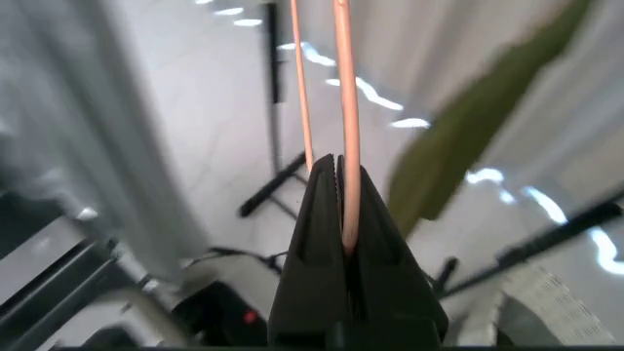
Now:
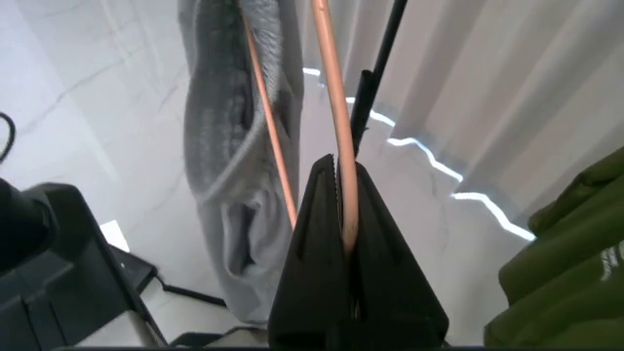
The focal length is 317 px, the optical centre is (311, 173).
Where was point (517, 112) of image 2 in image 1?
[434, 35]
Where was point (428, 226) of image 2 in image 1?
[372, 155]
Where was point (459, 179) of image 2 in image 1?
[399, 109]
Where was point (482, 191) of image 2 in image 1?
[418, 116]
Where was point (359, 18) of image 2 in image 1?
out of view
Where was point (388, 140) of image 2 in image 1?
[327, 81]
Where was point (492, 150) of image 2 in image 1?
[420, 75]
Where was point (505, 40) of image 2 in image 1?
out of view
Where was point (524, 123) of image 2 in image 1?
[441, 44]
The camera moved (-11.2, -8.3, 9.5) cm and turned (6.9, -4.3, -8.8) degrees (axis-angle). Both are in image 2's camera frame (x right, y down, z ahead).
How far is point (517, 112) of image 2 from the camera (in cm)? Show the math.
In image 1: (434, 35)
Lens distortion: small
Corrected for the turn = (434, 35) rotated by (-6.9, 4.3, 8.8) degrees = (473, 96)
Parallax in x = 473 - 517 = -44 px
Pixels from centre = 473 - 311 = 162 px
Depth = (focal length * move right - pixels from centre * move ahead) / parallax = (317 * (-11.2) - 162 * 9.5) / (-44) = (-3550.4 - 1539) / (-44) = -5089.4 / (-44) = 115.7 cm
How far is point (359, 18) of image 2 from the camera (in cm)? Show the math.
In image 1: out of view, so can't triangulate
Depth: about 148.6 cm
